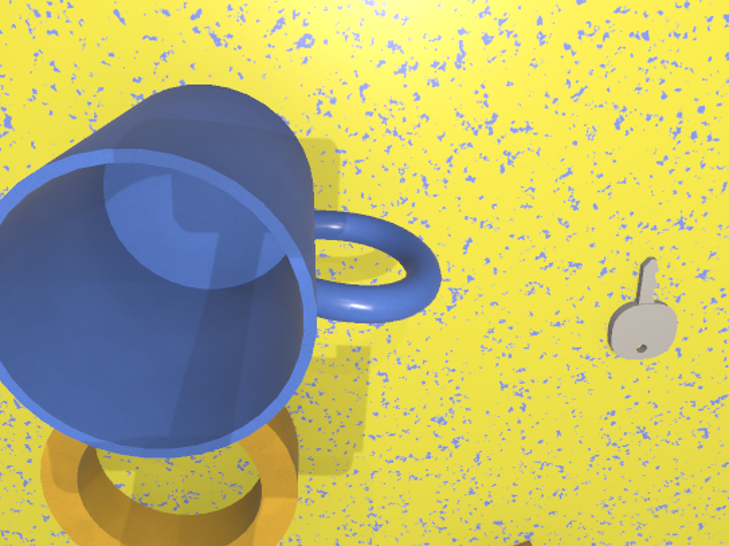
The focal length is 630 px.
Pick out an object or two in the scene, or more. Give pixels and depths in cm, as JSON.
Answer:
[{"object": "mug", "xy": [172, 277], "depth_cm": 23.6}, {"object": "key", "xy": [643, 321], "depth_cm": 26.1}]

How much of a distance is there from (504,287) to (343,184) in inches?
3.01

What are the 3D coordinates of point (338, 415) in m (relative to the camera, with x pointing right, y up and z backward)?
(-0.012, -0.062, -0.273)

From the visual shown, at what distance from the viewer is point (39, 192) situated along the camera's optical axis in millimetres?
145

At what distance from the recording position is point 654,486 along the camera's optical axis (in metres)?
0.30

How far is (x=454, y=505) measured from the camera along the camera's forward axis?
0.30 meters

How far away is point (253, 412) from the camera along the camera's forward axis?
156 mm

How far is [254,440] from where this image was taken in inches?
9.69

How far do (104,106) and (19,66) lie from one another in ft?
0.10

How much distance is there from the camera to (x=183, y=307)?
0.22 metres

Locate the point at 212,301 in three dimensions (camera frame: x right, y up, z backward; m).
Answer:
(-0.057, -0.011, -0.230)

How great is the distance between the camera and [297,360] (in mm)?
148

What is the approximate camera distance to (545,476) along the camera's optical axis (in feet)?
0.97
